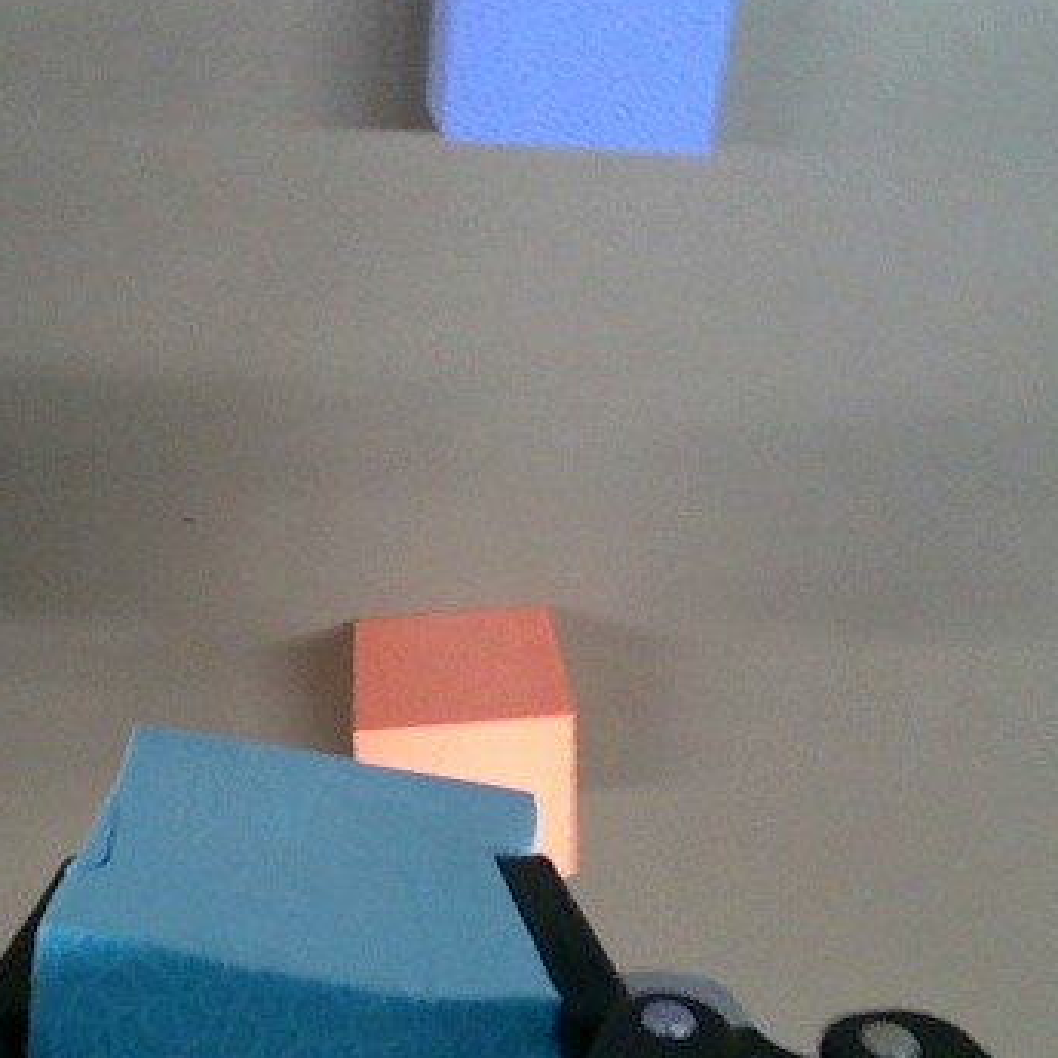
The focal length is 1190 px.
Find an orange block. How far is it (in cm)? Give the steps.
Position in the image: (461, 694)
Opposite edges: (354, 740), (575, 740)
Size in the image = 575 - 354 = 221 px
Actual size ≈ 6.2 cm
Depth = focal length × actual size / size in the image = 1190 × 6.2 / 221 = 33.4 cm
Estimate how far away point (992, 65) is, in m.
0.312
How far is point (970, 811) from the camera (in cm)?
42.0
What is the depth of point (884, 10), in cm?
30.5
